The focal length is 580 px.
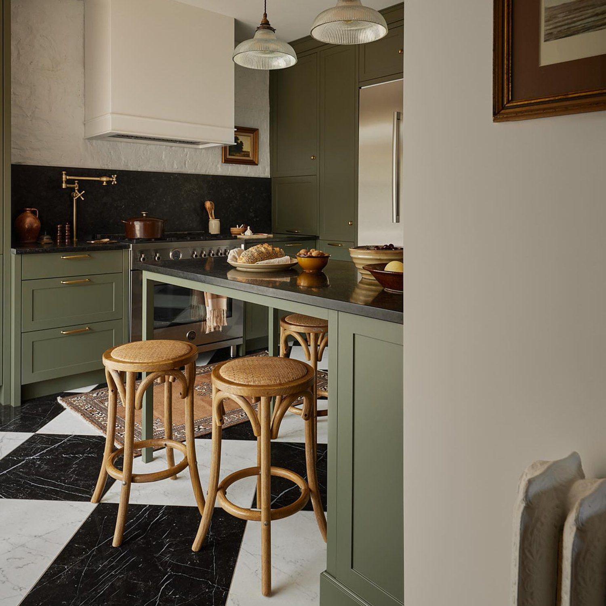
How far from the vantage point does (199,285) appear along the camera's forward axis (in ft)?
7.28

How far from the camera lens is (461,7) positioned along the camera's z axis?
1119 mm

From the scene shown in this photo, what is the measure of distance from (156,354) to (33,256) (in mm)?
1693

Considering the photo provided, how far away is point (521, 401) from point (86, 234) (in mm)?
3846

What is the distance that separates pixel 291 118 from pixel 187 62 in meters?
1.24

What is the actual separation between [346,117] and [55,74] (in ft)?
7.21

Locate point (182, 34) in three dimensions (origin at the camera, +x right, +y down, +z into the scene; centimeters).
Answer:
(-88, -197, 424)

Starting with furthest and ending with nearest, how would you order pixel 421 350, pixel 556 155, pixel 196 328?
pixel 196 328, pixel 421 350, pixel 556 155

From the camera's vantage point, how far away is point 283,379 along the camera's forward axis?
5.82 feet

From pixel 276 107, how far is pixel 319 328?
129 inches

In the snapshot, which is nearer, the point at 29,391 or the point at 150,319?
the point at 150,319

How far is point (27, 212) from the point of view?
3721 millimetres

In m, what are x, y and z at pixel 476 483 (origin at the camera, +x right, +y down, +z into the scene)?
(0.35, 0.37, 1.17)

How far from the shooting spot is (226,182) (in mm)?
5223

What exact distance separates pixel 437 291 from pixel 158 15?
3.75 m

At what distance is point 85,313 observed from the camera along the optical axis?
12.1 feet

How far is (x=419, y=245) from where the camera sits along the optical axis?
1234mm

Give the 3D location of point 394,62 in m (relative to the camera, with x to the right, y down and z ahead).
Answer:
(0.69, -1.80, 4.32)

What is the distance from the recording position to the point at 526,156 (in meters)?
1.05

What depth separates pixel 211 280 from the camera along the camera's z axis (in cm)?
211

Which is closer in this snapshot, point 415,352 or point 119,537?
point 415,352

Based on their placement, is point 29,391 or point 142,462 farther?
point 29,391

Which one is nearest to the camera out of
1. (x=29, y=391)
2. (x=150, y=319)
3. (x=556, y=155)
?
(x=556, y=155)
